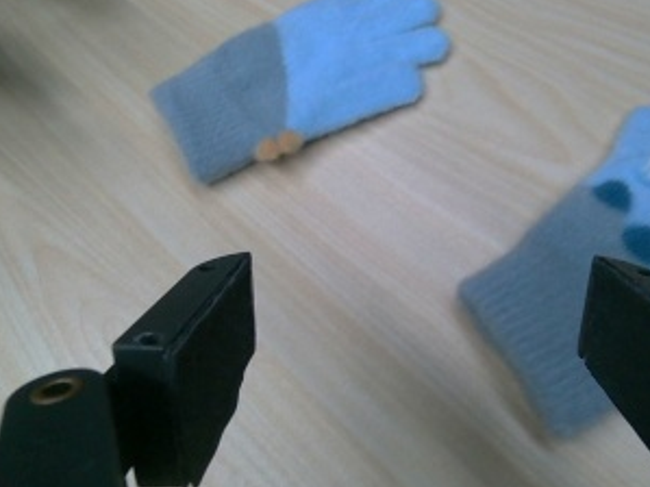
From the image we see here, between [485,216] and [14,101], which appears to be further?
[14,101]

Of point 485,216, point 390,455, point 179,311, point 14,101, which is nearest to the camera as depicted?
point 179,311

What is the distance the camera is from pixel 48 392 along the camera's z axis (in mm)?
64

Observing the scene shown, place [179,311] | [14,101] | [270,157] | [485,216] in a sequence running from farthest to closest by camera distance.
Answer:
[14,101], [270,157], [485,216], [179,311]

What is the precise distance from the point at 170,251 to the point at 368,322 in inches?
3.40

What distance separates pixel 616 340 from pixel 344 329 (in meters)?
0.10

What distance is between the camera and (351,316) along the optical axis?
0.17 m

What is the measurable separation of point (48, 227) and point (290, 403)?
0.441 ft

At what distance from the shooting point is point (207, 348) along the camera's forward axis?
7.5 cm

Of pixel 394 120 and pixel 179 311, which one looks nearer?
pixel 179 311

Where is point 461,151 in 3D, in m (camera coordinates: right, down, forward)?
(0.056, -0.038, 0.188)

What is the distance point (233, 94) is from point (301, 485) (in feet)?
0.50

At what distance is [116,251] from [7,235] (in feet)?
0.18

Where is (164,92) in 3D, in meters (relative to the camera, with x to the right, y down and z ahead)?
(-0.069, -0.065, 0.211)

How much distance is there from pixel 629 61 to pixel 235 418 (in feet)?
0.69

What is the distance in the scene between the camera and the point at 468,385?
15.0cm

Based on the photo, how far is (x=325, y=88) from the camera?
0.20 meters

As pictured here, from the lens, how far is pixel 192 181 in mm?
209

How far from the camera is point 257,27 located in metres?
0.22

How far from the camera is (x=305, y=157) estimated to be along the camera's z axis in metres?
0.20

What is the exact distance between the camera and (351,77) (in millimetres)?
204

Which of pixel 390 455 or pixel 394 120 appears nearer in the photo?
pixel 390 455

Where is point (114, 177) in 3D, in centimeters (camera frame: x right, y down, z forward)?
(-9.3, -2.9, 22.0)
